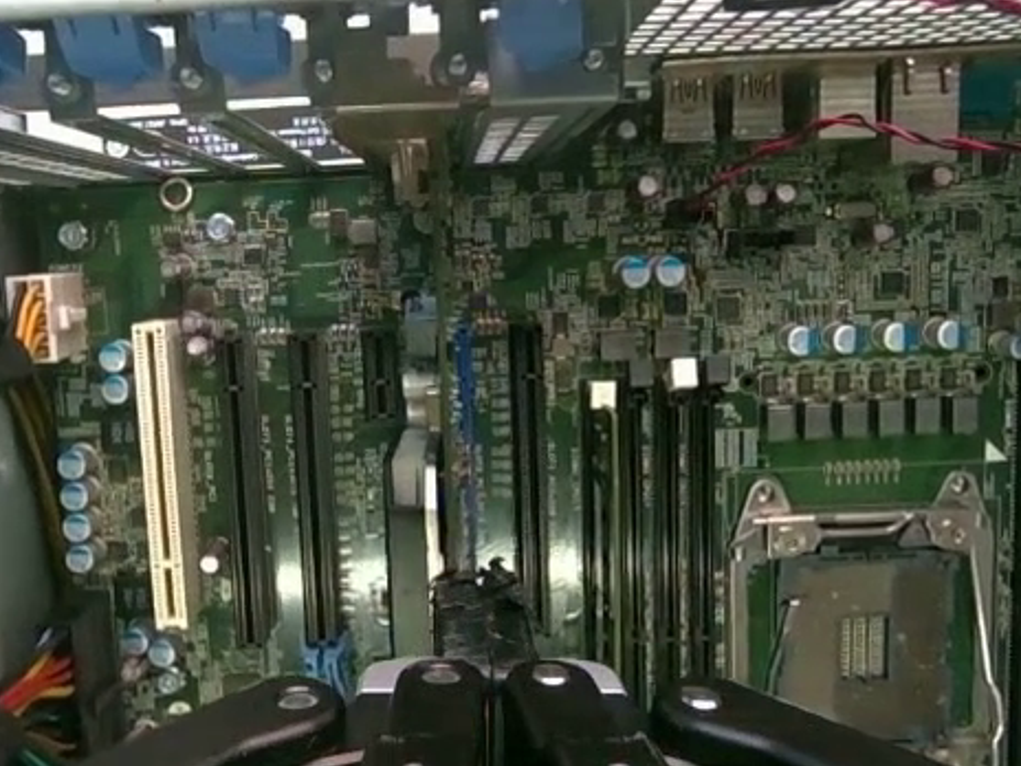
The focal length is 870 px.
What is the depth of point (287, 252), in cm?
24.3
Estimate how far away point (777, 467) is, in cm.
24.6
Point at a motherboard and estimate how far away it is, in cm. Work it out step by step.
Position in the image: (716, 419)
Edges: (55, 390), (1018, 445)
Span in the image = sqrt((1018 - 55)^2 + (445 - 390)^2) = 965 px
Physical span: about 27.6 cm
Depth = focal length * physical span / span in the image = 870 * 27.6 / 965 = 24.9 cm
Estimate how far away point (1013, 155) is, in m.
0.238
